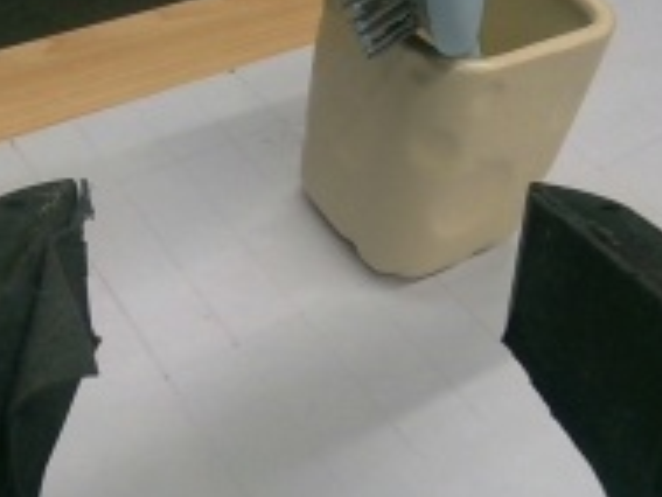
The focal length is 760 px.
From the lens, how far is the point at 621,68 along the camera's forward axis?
453mm

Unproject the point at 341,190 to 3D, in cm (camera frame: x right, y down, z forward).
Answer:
(0.3, -2.3, 30.6)

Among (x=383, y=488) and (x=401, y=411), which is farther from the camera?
(x=401, y=411)

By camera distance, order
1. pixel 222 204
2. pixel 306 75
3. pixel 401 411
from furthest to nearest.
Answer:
pixel 306 75 > pixel 222 204 > pixel 401 411

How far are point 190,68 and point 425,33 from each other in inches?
8.54

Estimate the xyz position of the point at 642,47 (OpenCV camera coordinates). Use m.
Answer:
(0.182, -0.118, 0.470)

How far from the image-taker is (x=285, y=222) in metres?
0.334

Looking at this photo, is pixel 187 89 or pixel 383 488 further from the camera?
pixel 187 89

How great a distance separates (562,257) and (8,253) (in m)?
0.070

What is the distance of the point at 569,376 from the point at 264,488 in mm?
169

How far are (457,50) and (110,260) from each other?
161 millimetres

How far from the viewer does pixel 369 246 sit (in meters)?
0.307

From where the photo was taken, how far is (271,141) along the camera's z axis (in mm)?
368

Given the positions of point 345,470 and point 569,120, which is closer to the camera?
point 345,470

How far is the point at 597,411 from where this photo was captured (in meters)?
0.096

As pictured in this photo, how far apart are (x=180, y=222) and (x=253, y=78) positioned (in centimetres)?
11.0

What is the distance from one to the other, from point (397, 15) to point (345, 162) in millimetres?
86

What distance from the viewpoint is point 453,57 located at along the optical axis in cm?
23.7

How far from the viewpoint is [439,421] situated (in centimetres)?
27.7

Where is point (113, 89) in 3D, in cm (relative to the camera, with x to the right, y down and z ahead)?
(-11.8, -8.6, 40.8)

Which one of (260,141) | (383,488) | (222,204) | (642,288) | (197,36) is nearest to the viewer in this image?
(642,288)

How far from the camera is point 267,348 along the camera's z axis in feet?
0.944

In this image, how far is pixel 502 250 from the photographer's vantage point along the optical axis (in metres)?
0.342
